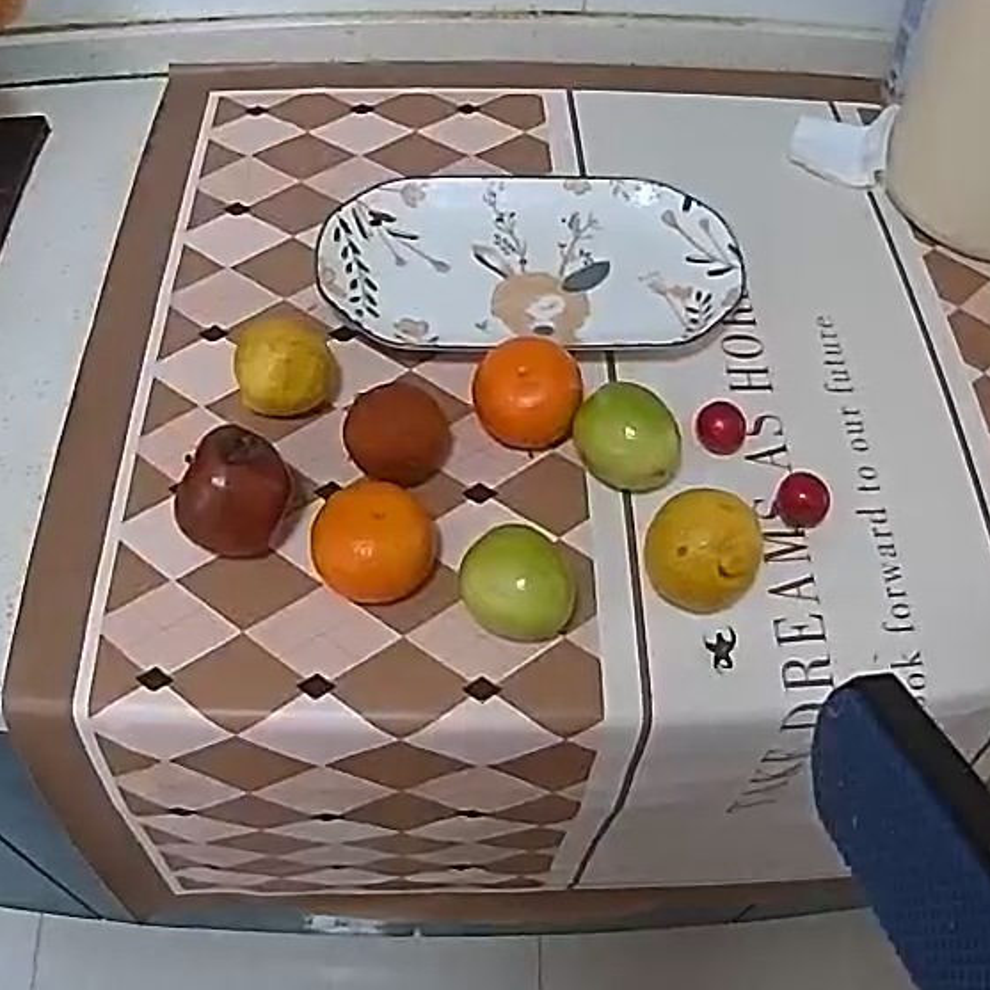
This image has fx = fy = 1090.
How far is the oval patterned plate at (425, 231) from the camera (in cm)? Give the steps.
Real span ≈ 28.4 cm
Edge pixels: (315, 265), (747, 265)
Apparent span = 747 − 315 = 432 px
Distance from the camera = focal length × real span ÷ apparent span = 1090 × 28.4 ÷ 432 = 71.7 cm
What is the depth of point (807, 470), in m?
0.604
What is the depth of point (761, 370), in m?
0.656
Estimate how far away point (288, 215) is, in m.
0.766
